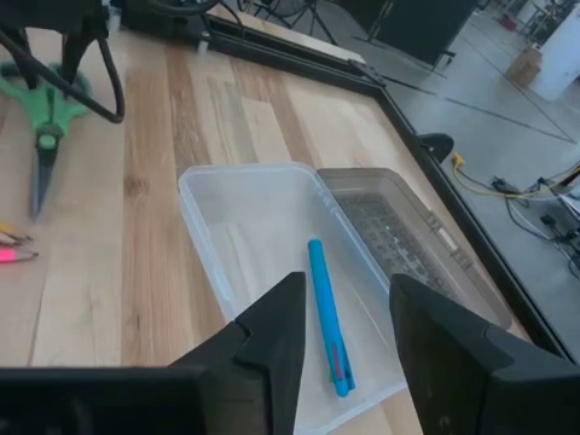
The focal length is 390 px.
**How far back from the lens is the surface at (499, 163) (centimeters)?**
Roughly 327.5 cm.

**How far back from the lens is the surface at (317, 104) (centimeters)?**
Roughly 57.9 cm.

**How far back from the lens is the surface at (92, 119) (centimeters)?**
Roughly 36.7 cm.

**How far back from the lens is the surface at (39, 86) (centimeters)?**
Roughly 35.0 cm.

